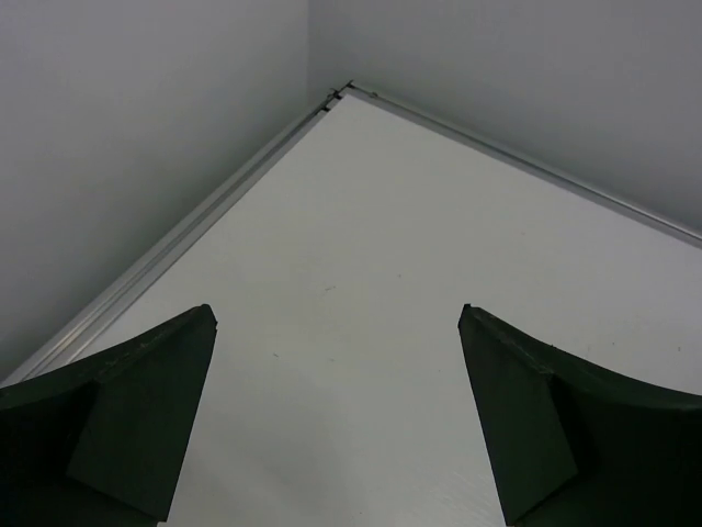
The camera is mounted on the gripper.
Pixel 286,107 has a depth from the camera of 0.614 metres.
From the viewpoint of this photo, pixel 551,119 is 0.479 metres away.
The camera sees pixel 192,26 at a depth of 0.409 metres.
